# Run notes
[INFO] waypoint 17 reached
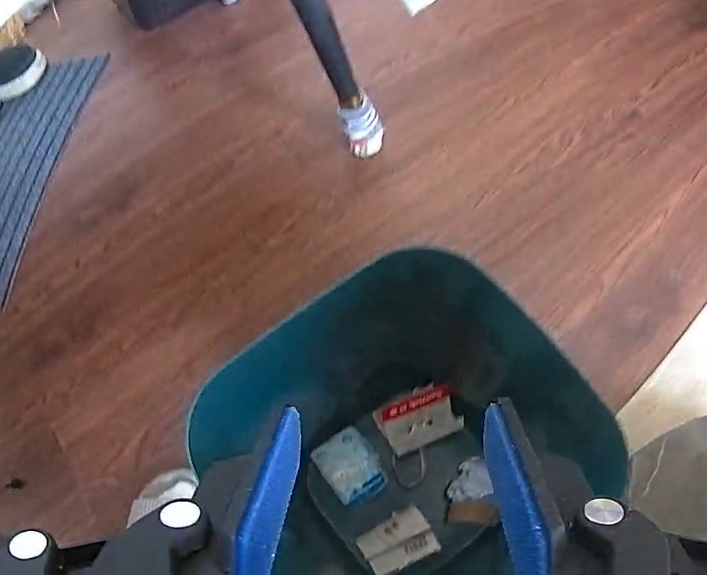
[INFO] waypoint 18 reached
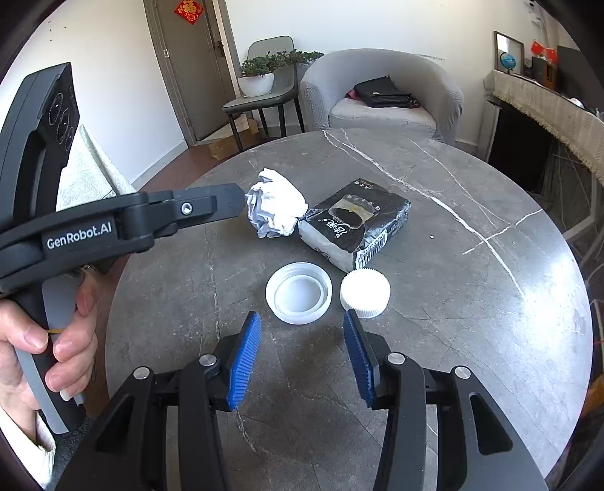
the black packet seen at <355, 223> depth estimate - 15 centimeters
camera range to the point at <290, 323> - 13 centimeters
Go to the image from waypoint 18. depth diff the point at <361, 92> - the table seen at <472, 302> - 84 centimeters
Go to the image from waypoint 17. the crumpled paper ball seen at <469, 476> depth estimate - 51 centimeters
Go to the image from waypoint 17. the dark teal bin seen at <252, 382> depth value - 35 centimeters
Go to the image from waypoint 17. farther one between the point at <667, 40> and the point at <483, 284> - the point at <667, 40>
